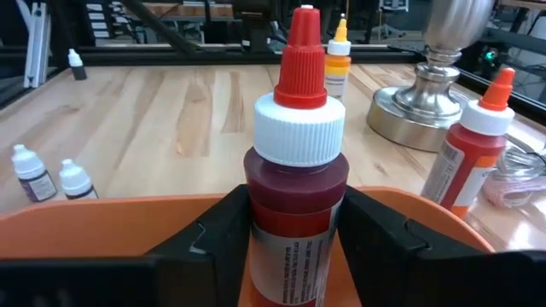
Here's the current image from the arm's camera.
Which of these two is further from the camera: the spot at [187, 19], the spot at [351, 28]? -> the spot at [351, 28]
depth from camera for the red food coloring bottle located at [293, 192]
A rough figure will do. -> 80 mm
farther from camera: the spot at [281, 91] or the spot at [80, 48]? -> the spot at [80, 48]
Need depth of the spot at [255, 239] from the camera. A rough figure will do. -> 97 mm
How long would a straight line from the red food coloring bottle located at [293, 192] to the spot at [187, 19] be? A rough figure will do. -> 1517 mm
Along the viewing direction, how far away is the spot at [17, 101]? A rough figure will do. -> 388 mm
